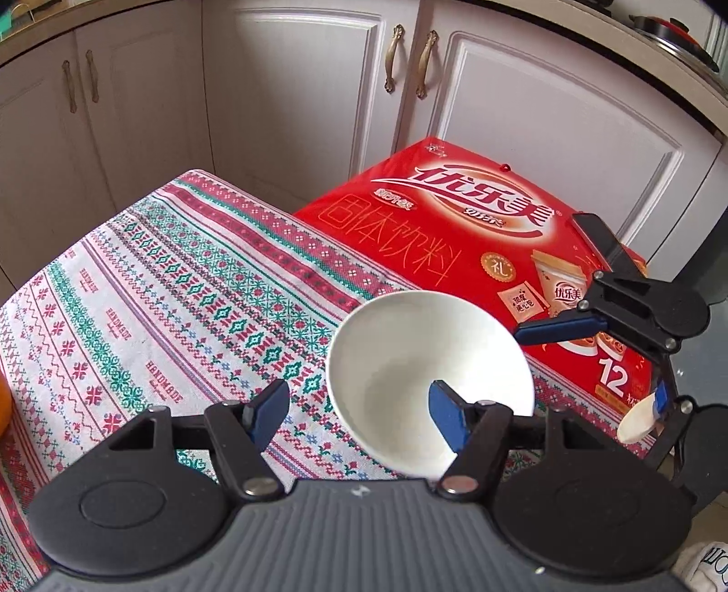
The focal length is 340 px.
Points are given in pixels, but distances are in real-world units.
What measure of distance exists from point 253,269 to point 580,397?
11.31 inches

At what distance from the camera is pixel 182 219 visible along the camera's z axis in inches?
11.71

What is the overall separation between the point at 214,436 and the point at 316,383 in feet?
0.45

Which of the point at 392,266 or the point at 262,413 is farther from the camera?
the point at 392,266

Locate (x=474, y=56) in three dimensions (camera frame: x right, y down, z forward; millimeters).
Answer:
(199, -435, 449)

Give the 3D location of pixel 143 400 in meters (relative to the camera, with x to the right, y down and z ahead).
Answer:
(-0.145, 0.063, 0.187)

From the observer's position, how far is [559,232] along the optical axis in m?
0.39

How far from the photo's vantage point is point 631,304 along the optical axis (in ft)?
0.51

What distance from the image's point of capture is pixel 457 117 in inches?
21.75

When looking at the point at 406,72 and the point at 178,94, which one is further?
the point at 178,94

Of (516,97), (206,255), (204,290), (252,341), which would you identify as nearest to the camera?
(252,341)

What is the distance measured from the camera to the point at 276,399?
123 millimetres

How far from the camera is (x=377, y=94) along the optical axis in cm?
58.4

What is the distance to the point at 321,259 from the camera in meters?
0.28

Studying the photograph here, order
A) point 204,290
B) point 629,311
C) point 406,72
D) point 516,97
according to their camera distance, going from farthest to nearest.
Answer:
point 406,72 > point 516,97 > point 204,290 > point 629,311

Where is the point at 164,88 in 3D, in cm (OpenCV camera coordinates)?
(-53.6, -59.7, 67.0)

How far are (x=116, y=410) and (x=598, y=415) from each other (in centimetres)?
35.8

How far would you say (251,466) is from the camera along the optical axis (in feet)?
0.21

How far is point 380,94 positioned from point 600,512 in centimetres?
70.6

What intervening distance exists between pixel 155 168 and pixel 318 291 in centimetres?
88.5

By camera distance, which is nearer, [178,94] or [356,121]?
[356,121]

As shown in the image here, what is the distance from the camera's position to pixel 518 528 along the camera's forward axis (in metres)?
0.04

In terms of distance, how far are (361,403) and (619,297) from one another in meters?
0.17
